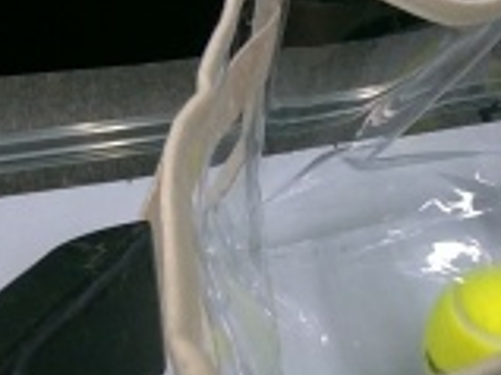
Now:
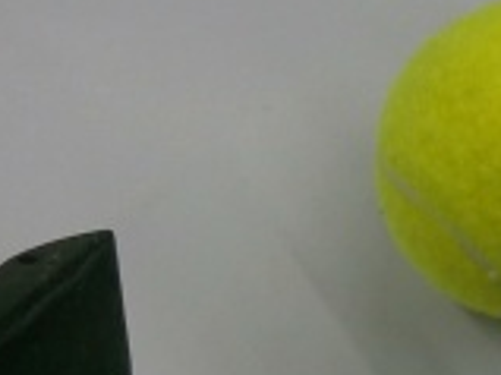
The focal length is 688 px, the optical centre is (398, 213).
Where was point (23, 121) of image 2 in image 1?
out of view
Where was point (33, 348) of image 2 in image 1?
on the gripper
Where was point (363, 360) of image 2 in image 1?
out of view
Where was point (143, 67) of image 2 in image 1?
out of view
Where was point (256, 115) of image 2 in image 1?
out of view
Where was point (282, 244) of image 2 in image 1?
out of view
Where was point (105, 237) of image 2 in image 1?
on the gripper
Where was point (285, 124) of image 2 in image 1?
out of view
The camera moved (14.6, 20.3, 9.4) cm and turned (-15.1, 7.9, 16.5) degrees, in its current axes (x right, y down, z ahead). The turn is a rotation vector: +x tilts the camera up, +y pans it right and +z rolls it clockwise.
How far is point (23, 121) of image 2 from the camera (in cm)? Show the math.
In image 1: out of view, so can't triangulate
Estimated depth ≈ 18.2 cm
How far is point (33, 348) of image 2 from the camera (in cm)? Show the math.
In image 1: it moves with the camera, so can't triangulate
Estimated depth ≈ 6.7 cm
